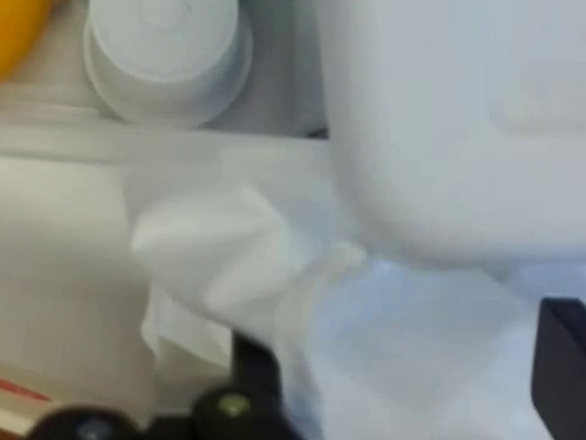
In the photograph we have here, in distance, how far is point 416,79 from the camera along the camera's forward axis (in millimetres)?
152

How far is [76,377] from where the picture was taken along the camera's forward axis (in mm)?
273

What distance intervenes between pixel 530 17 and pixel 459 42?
0.56 inches

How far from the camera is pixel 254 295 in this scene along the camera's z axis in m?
0.18

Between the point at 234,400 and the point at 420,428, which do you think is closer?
the point at 234,400

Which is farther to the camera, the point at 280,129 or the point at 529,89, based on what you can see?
the point at 280,129

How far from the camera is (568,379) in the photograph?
155 mm

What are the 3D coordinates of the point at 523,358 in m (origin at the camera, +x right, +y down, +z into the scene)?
(0.054, 0.033, 0.216)

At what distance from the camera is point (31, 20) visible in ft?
0.79

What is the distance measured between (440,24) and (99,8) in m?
0.10

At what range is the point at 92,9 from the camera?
0.22 metres

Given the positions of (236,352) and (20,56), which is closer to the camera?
(236,352)

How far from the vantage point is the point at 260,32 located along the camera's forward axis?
0.27 m

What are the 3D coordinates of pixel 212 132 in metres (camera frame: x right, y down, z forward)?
(-0.024, -0.026, 0.271)

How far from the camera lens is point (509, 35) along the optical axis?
15.5 cm

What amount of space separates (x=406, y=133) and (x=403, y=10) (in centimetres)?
2.0

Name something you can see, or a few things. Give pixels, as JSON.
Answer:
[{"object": "crumpled white sheet", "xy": [217, 258]}]

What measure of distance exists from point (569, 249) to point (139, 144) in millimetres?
150
